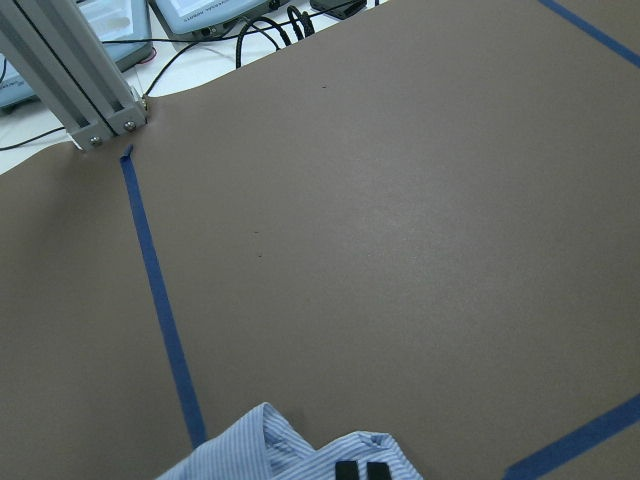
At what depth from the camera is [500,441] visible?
0.231m

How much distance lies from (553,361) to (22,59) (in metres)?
0.410

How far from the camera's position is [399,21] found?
0.443 meters

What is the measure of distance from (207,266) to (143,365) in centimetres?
7.7

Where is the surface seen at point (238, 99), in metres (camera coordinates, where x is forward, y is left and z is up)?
(0.425, 0.076, 0.128)

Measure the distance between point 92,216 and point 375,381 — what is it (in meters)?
0.266

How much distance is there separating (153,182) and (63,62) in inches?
4.37

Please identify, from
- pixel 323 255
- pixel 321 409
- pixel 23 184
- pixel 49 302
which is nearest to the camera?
pixel 321 409

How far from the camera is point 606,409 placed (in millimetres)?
229

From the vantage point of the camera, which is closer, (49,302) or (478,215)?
(478,215)

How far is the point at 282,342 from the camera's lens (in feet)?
0.927

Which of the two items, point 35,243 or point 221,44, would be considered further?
point 221,44

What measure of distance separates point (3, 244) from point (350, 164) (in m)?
0.292

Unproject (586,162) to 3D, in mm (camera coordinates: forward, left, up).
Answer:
(314, -180, 52)

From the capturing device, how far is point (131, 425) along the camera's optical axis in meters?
0.272

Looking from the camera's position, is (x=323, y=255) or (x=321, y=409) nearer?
(x=321, y=409)

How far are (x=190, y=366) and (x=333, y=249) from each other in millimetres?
118

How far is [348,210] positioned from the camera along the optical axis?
0.331m

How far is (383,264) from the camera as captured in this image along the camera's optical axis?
300 mm

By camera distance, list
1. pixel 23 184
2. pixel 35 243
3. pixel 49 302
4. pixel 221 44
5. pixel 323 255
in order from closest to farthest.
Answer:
pixel 323 255 < pixel 49 302 < pixel 35 243 < pixel 23 184 < pixel 221 44

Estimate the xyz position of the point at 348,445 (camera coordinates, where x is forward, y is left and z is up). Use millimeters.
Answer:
(227, -13, -102)

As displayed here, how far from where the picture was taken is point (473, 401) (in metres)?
0.244

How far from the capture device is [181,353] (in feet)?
0.960
